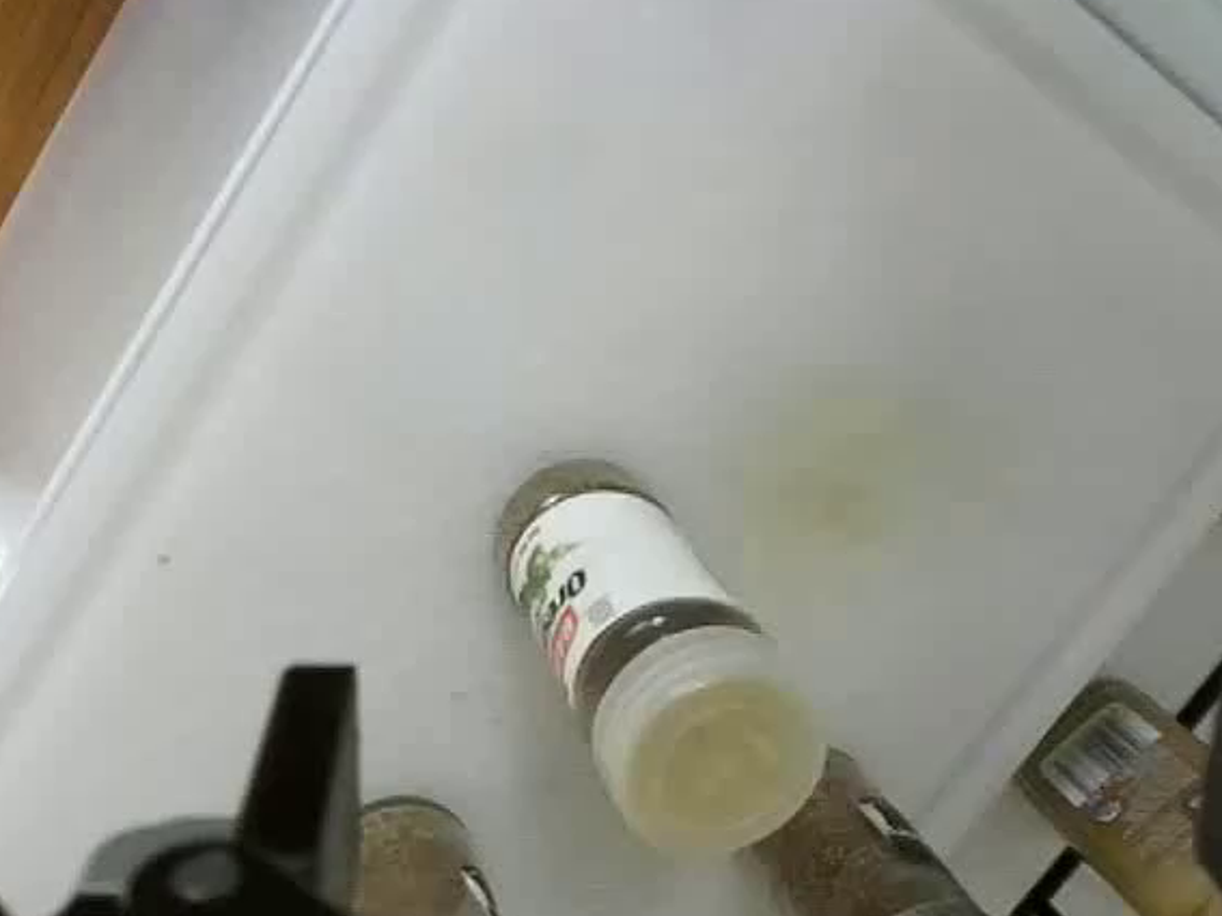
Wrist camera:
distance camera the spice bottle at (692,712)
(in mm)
In this image, the depth of the spice bottle at (692,712) is roughly 308 millimeters.
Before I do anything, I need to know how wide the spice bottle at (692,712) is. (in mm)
A gripper closing on the spice bottle at (692,712) needs an opening of about 41 millimeters.
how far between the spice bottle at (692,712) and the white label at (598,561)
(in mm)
The estimated distance from the white label at (598,561) to the spice bottle at (692,712) is 56 millimeters.
